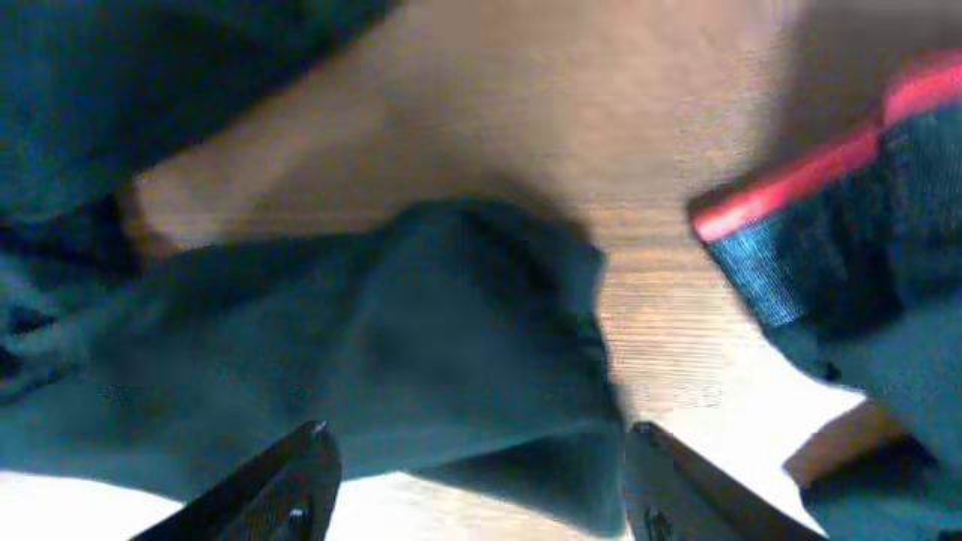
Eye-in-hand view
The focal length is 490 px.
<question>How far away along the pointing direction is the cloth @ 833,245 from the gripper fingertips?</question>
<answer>About 8.6 cm.</answer>
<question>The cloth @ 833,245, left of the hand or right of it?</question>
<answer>Right.</answer>
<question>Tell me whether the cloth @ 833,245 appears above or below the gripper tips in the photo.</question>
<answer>Above.</answer>
